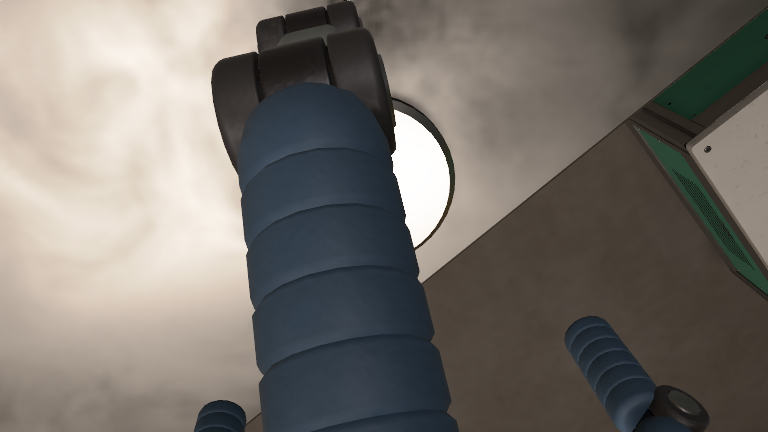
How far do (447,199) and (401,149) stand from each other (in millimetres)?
32

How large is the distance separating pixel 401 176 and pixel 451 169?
22 mm

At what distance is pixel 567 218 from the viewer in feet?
4.13

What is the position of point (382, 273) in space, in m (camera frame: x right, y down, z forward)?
(0.000, 0.005, 0.047)

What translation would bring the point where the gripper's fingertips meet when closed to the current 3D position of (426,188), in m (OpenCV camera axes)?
(0.019, -0.033, 0.072)

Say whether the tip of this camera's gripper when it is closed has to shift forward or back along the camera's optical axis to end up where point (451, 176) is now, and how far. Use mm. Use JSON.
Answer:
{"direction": "forward", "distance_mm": 71}

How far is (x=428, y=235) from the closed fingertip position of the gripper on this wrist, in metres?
0.09

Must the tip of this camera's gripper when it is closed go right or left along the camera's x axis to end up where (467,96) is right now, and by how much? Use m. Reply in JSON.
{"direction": "right", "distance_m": 0.036}

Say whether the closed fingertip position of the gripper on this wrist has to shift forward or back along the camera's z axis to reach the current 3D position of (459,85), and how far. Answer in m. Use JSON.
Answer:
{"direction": "forward", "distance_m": 0.061}

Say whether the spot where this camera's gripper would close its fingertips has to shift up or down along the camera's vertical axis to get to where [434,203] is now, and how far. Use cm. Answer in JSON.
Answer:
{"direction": "up", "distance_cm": 2.7}

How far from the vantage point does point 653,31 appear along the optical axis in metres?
0.23

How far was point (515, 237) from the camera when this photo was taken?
126.6cm

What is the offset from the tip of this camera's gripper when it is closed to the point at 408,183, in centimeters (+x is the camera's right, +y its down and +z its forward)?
(1.1, -3.5, 7.0)

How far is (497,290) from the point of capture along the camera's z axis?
52.14 inches

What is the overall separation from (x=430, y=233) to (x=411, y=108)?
5.8 centimetres

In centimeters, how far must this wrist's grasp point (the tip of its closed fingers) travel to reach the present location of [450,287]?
115.2

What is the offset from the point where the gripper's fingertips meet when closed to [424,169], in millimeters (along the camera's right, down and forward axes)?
(18, -41, 68)

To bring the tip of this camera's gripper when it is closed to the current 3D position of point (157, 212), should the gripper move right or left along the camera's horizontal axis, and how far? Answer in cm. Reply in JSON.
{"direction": "left", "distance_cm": 9.8}

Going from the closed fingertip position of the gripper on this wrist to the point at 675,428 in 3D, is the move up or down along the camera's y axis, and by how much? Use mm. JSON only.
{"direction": "down", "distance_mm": 32}

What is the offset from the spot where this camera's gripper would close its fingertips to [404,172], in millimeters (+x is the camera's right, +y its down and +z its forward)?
(9, -40, 67)
